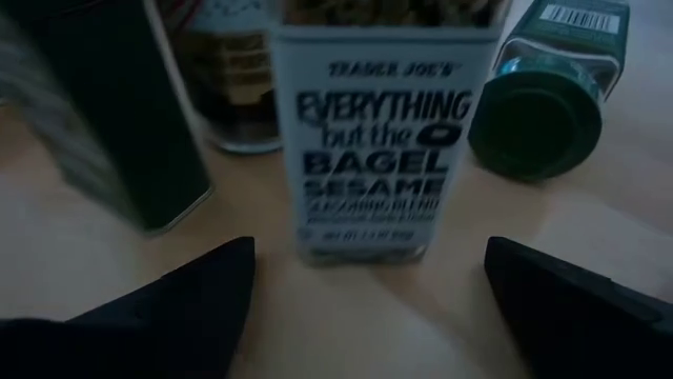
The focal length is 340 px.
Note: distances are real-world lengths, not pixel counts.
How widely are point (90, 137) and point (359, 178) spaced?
7.0 centimetres

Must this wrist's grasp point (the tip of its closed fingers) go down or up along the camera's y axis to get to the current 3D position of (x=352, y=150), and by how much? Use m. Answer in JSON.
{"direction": "up", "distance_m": 0.027}

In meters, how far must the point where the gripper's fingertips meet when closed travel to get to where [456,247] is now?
0.030

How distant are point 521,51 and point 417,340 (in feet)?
0.364

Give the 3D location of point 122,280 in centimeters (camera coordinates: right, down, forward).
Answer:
(-6.6, 2.7, 10.3)

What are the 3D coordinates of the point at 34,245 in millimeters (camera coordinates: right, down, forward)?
(-100, 18, 111)

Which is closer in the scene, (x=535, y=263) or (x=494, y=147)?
(x=535, y=263)

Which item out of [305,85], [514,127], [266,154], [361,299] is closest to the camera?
[305,85]

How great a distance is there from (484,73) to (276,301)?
80 millimetres

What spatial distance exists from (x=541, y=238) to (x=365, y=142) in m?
0.084

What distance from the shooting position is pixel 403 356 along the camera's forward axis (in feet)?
0.296

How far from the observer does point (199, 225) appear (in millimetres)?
118

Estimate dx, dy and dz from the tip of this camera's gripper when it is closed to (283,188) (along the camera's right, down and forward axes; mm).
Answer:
(-31, -19, 22)

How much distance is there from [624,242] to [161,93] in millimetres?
157

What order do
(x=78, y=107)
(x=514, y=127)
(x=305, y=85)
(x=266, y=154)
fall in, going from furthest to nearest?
1. (x=266, y=154)
2. (x=514, y=127)
3. (x=78, y=107)
4. (x=305, y=85)

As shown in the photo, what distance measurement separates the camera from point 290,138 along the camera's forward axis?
69 mm

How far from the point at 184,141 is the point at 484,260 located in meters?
0.105

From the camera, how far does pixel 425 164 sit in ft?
0.247

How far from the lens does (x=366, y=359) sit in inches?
3.53

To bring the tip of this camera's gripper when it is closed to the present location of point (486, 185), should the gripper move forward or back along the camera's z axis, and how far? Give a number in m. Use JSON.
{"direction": "forward", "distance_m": 0.025}

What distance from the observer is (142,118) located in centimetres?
9.5

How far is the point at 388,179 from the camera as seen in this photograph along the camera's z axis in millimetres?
78

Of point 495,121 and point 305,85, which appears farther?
point 495,121

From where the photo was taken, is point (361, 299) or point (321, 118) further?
point (361, 299)

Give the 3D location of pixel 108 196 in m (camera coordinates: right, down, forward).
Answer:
(-0.076, 0.002, 0.112)

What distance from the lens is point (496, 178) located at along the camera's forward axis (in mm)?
137

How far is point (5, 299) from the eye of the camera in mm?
99
